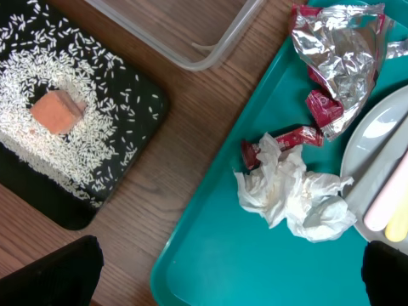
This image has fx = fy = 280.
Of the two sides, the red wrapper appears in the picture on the right.
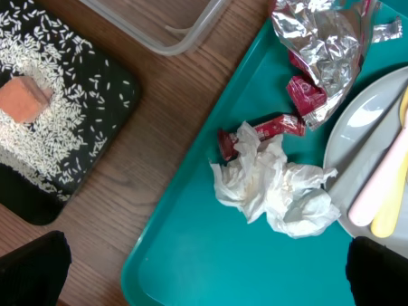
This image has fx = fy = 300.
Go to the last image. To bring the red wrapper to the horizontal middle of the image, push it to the left.
